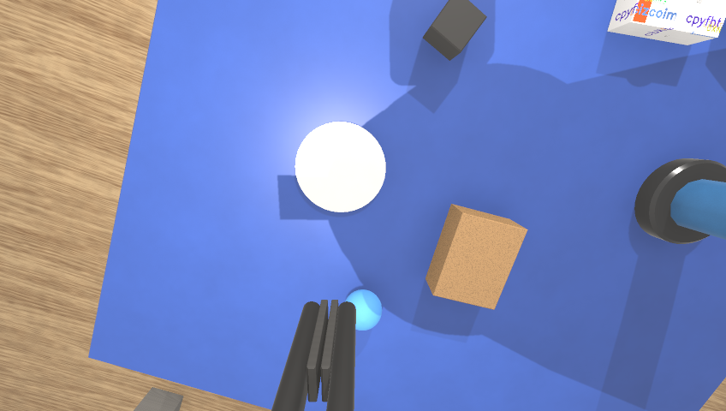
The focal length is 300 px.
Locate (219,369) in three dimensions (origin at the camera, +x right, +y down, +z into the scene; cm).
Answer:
(-17.8, 20.3, 37.4)

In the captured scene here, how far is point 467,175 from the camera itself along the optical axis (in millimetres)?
319

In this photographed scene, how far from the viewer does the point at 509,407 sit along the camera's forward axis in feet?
1.293

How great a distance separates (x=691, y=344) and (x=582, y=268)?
7.36 inches

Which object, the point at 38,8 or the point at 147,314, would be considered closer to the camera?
the point at 147,314

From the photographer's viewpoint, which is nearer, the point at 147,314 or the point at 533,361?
the point at 147,314

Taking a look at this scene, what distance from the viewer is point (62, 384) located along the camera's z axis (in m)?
1.353

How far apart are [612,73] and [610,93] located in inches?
0.76

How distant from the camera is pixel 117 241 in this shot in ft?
1.087

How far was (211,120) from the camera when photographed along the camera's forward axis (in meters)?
0.302

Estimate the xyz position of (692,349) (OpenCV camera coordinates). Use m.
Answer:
(0.411, 0.180, 0.377)

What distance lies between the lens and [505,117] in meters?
0.305

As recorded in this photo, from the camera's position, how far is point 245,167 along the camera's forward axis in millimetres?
314

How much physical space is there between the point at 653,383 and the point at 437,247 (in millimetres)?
349

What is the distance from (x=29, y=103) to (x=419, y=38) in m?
1.470

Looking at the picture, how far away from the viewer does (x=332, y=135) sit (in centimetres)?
30.3

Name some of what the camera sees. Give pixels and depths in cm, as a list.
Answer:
- ball (365, 308): 31.2 cm
- coaster (340, 167): 31.1 cm
- cube (454, 27): 25.4 cm
- box (474, 257): 30.0 cm

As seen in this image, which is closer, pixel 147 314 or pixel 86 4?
pixel 147 314
